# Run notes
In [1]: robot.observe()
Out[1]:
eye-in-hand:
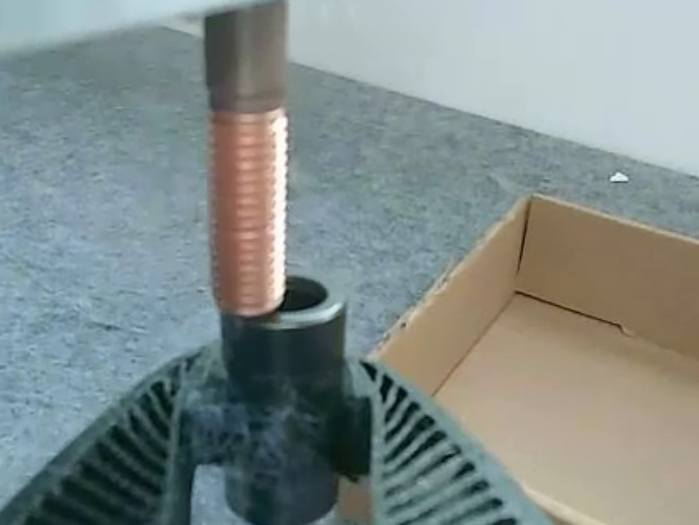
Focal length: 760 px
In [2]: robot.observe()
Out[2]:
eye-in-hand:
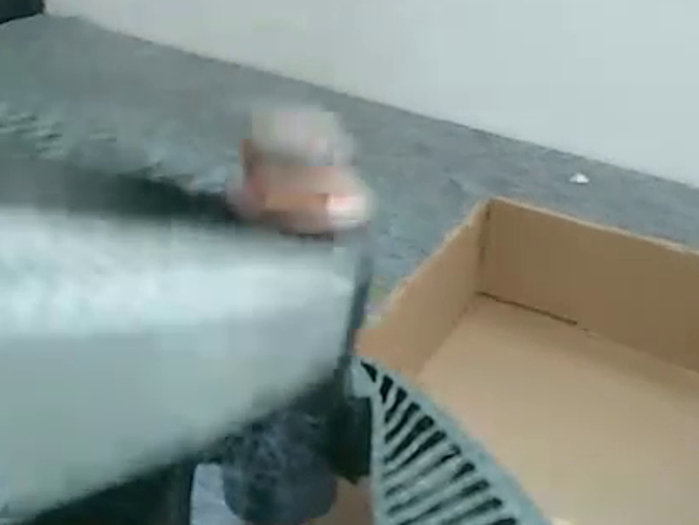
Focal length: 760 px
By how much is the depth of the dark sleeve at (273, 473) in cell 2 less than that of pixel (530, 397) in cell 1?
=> 19.3 centimetres.
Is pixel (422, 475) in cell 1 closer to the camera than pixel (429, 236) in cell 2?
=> Yes.
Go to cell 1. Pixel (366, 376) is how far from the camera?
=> 11.6 centimetres.
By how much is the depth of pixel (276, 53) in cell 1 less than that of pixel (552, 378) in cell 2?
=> 22.1 centimetres.
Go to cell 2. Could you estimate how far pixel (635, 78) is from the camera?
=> 44.7 centimetres.
